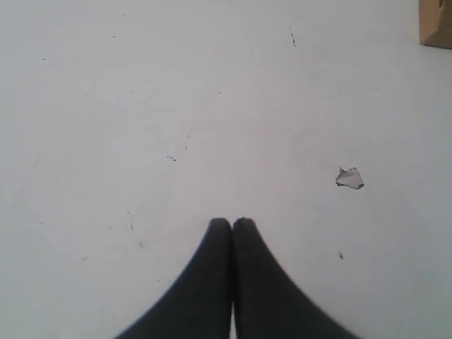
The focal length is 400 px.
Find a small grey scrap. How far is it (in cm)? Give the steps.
Pixel: (349, 177)
Edges: (338, 175), (362, 179)
Apparent size = √((362 − 338)² + (179 − 175)²) = 24 px
Real size ≈ 1.8 cm
Distance from the camera = focal length × real size ÷ apparent size = 400 × 1.8 ÷ 24 = 30.0 cm
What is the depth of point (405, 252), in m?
0.265
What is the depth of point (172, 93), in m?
0.394
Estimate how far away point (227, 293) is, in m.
0.082
